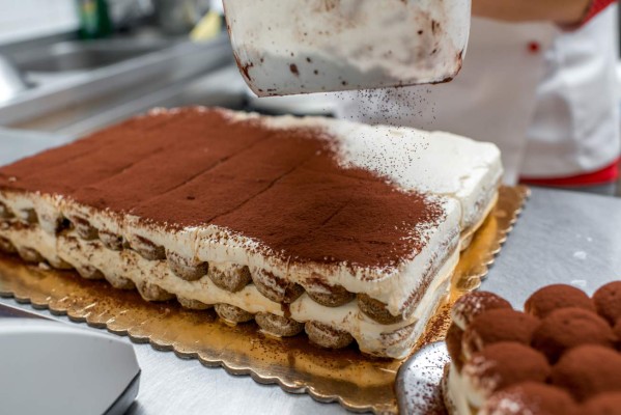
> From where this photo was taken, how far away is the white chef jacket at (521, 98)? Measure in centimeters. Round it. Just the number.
118
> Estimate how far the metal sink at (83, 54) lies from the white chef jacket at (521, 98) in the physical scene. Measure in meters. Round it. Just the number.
1.06
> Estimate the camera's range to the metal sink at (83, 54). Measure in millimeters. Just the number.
1944
